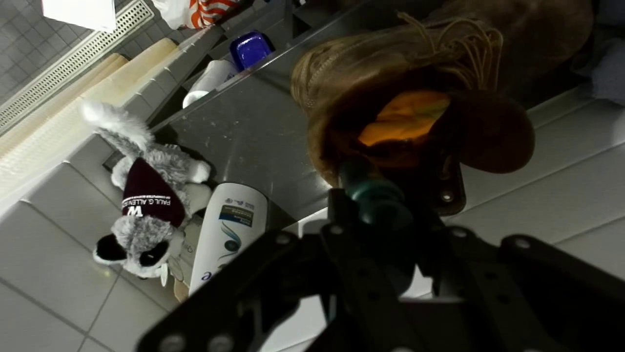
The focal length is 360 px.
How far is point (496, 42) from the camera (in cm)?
28.0
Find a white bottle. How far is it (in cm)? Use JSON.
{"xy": [235, 216], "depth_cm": 41.2}
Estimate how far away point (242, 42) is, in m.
0.643
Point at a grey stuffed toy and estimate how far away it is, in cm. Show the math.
Position in the image: (159, 176)
Opposite edges: (145, 124), (156, 276)
Size in pixels = √((156 - 145)² + (276 - 124)²) = 152 px
True size ≈ 16.5 cm
Distance = focal length · true size / size in pixels = 360 · 16.5 / 152 = 39.1 cm
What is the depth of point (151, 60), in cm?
99.1
